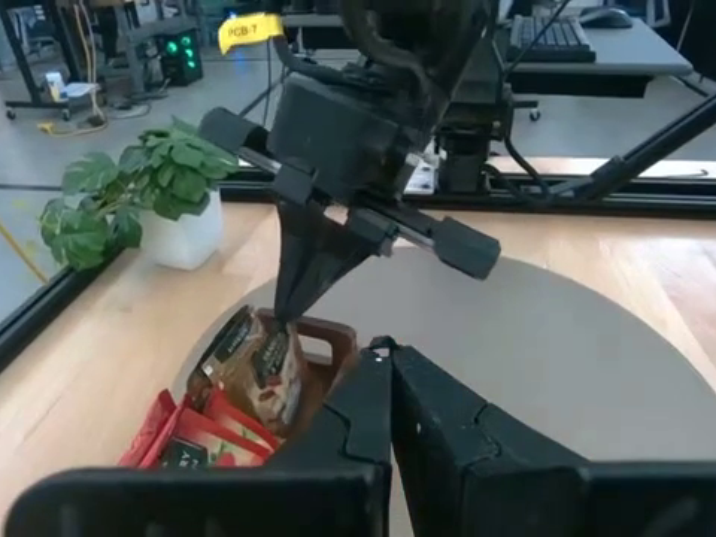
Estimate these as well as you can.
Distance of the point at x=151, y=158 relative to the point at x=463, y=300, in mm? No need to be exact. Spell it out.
Two hundred ninety-three millimetres
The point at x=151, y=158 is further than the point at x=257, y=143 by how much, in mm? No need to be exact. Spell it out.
One hundred twenty-five millimetres
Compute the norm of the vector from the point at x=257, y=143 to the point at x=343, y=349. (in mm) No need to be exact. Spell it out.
One hundred thirty-five millimetres
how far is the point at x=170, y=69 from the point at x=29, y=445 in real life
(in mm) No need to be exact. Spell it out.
Four thousand six hundred fifty-four millimetres
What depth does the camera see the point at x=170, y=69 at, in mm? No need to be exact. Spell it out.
Four thousand two hundred eighty-five millimetres
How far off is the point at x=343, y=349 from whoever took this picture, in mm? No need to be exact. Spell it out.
Three hundred five millimetres
